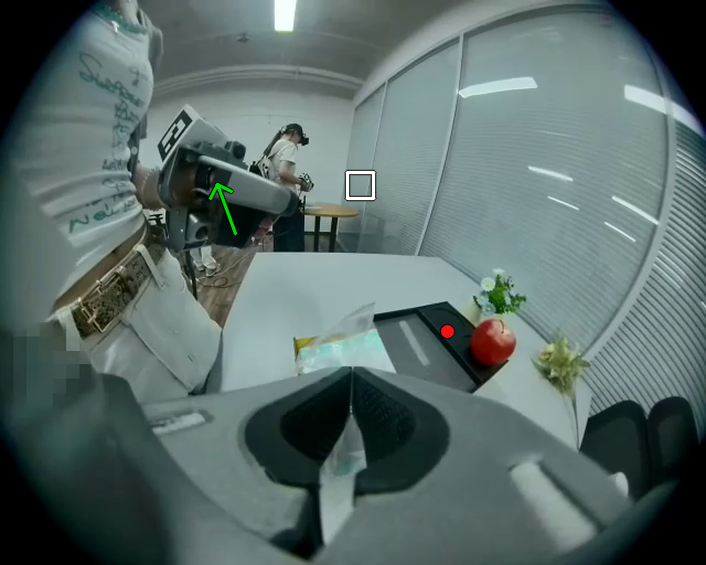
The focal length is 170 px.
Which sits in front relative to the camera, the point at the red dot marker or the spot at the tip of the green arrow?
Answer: spot at the tip of the green arrow
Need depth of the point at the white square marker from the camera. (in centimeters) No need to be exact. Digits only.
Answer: 204
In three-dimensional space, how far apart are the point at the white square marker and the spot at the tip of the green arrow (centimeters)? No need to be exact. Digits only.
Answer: 229
